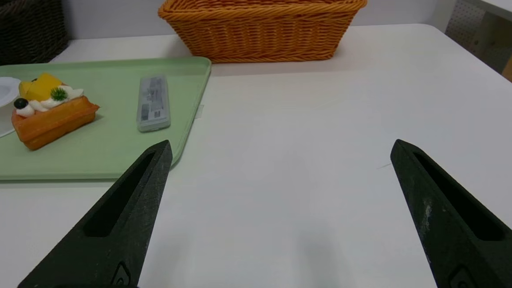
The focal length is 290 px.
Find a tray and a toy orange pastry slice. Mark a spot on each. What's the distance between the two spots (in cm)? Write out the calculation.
Tray: pixel (94, 152), depth ~ 30.0 cm
Toy orange pastry slice: pixel (47, 118), depth ~ 30.4 cm
Offset in the image plane ~ 6.4 cm
Depth offset = 30.4 - 30.0 = 0.4 cm
Straight-line distance = sqrt(offset in the image plane**2 + depth offset**2) = sqrt(6.4**2 + 0.4**2) = 6.4 cm
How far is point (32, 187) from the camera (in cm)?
26.8
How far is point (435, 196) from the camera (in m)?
0.086
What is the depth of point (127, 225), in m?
0.077
